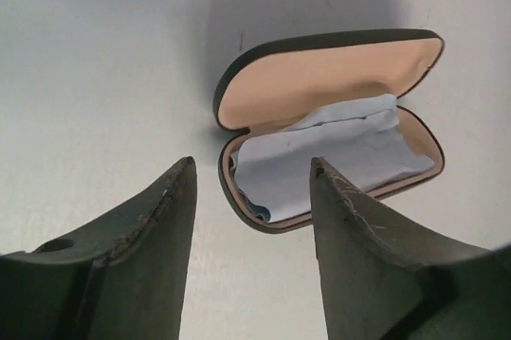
| side shift to align with the loose blue cloth @ [285, 167] | Right: 1.9 cm |
| fingertip-to-open case @ [327, 128] lateral offset | Right: 4.6 cm |
| end effector to the loose blue cloth @ [285, 167] axial | 5.0 cm |
| remaining stroke from fingertips to the open case @ [327, 128] | 7.7 cm |
